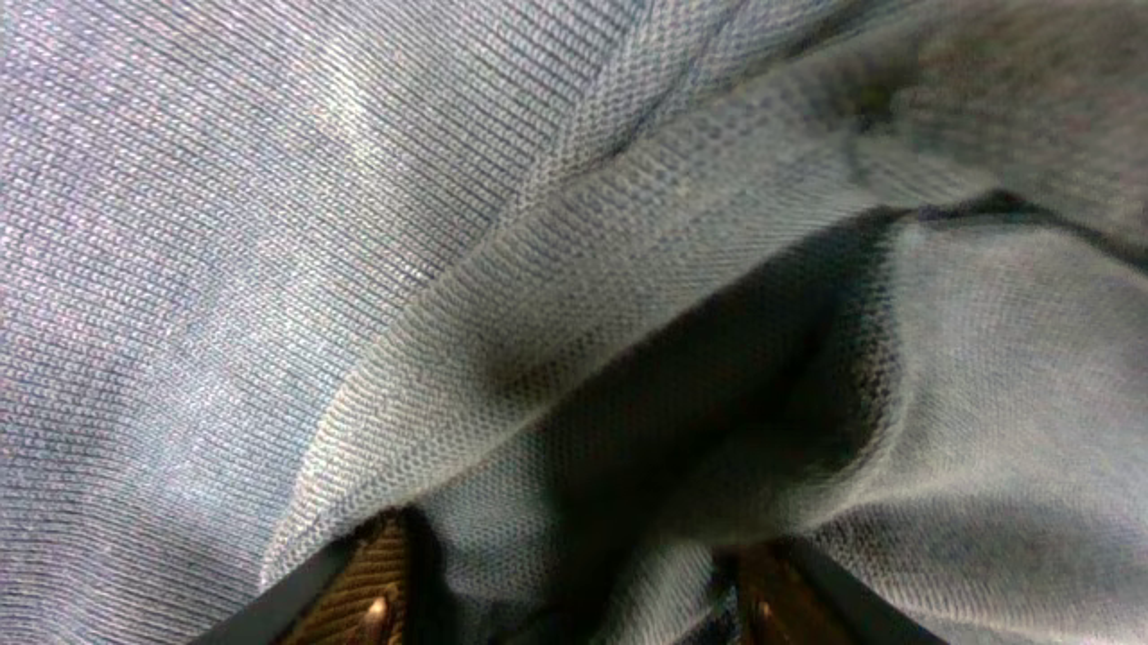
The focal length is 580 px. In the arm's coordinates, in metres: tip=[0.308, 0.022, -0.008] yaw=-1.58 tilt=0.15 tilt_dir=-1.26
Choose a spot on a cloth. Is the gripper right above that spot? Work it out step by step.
Cloth: pixel (643, 280)
Going straight down, the gripper lands at: (568, 529)
Gap right in the image: about 0.010 m
Gap up in the image: about 0.042 m
Image right, in the arm's axes = (cos(yaw), sin(yaw)) = (cos(-1.58), sin(-1.58)) = (-0.009, -1.000)
Image up, in the arm's axes = (-sin(yaw), cos(yaw)) = (1.000, -0.009)
Move = gap right * image right + gap up * image up = 0.010 * (-0.009, -1.000) + 0.042 * (1.000, -0.009) = (0.042, -0.010) m
Target = tip + move = (0.308, 0.022) + (0.042, -0.010) = (0.350, 0.012) m
Distance to move = sqrt(0.042^2 + (-0.010)^2) = 0.043 m
Lined up (within 0.02 m)? 0.043 >= 0.02, so no
